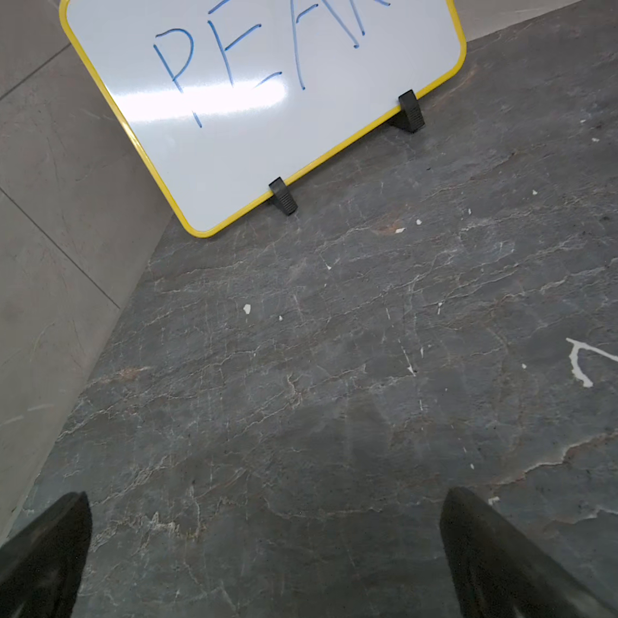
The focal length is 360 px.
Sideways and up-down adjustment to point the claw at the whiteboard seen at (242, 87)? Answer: 19 millimeters to the left and 109 millimeters up should do it.
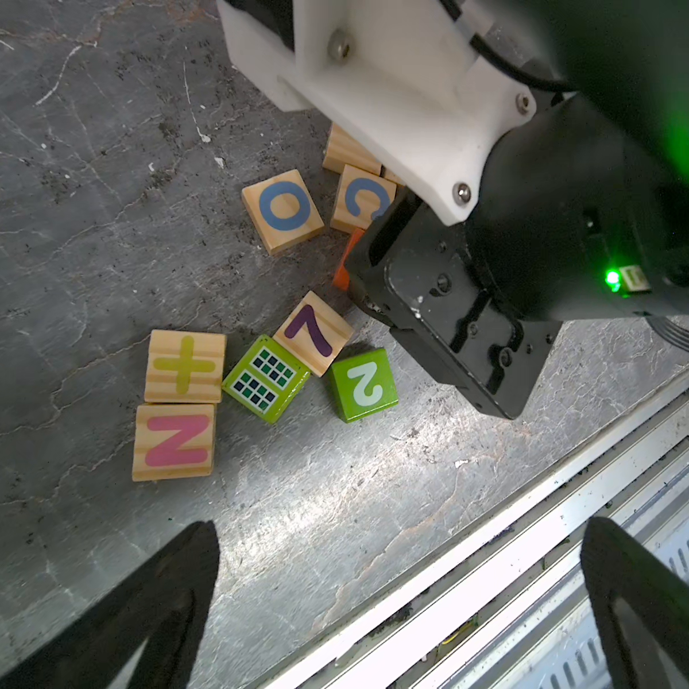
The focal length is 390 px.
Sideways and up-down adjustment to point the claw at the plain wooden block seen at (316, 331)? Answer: 42 millimeters to the left and 2 millimeters up should do it.
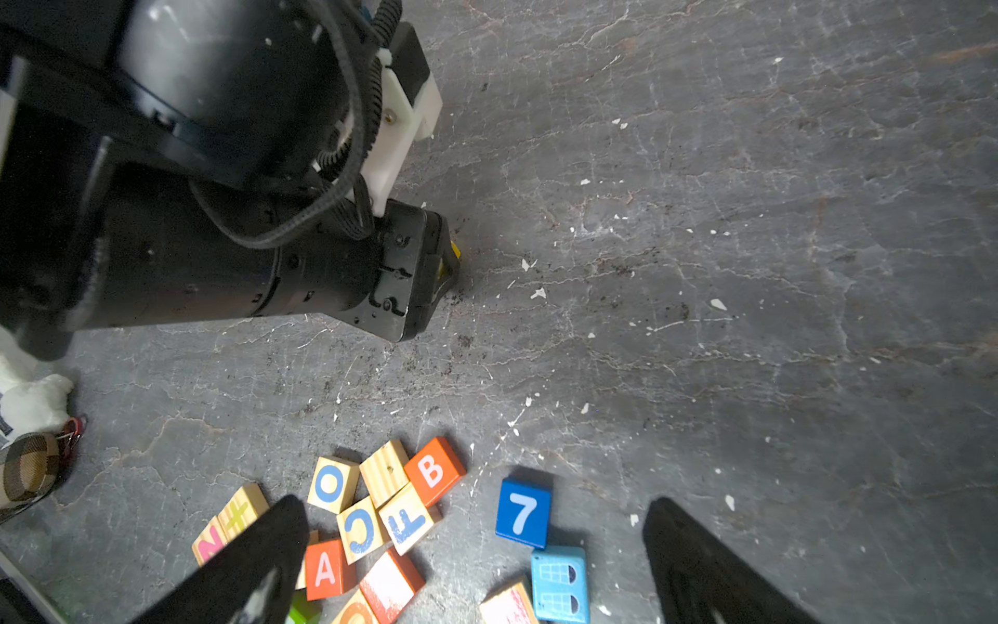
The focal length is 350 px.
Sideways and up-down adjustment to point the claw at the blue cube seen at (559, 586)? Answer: 41 millimeters to the right and 118 millimeters down should do it.
